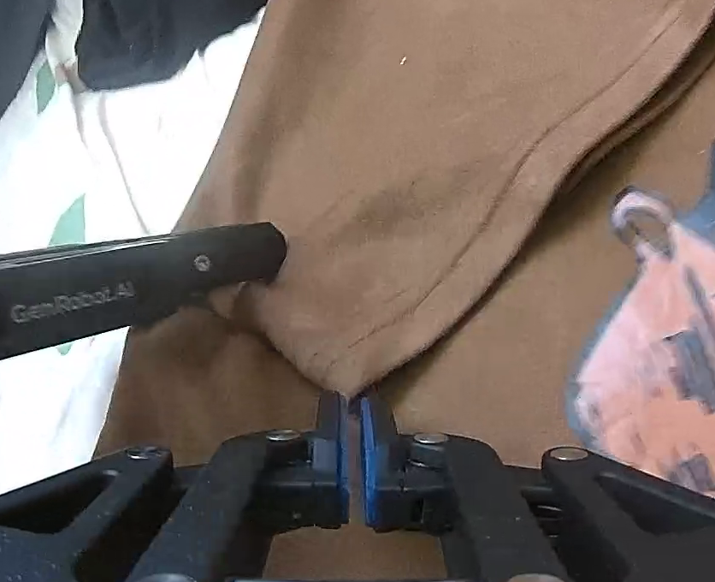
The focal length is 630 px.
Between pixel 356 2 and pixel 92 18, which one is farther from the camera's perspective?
pixel 92 18

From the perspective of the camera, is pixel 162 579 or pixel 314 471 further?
pixel 314 471

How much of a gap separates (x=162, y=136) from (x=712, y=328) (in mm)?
249

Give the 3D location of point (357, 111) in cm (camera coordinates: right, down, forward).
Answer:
(0.0, -6.5, 22.7)

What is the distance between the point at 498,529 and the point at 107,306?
0.123 m

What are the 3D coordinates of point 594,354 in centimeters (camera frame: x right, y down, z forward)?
(6.3, 1.7, 16.1)

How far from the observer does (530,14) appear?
0.681 feet

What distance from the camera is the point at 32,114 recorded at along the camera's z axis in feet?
1.367

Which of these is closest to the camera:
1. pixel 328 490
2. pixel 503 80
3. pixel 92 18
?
pixel 328 490

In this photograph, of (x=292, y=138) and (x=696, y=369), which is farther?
(x=292, y=138)

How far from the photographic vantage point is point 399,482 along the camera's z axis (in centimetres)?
9.5

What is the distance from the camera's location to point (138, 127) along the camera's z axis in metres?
0.306

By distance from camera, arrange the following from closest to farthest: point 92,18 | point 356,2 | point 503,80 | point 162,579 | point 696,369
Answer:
point 162,579 < point 696,369 < point 503,80 < point 356,2 < point 92,18

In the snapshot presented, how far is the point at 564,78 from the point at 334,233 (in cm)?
9.3

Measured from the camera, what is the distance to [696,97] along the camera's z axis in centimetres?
16.8

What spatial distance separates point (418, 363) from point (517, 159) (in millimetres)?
69

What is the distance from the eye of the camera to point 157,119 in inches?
11.72

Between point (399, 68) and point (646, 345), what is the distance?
0.134m

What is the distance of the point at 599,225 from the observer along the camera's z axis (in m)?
0.173

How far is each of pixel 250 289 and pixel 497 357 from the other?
87 millimetres

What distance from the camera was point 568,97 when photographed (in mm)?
190

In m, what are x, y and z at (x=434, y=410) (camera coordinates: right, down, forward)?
(0.022, 0.034, 0.178)

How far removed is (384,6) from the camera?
240mm
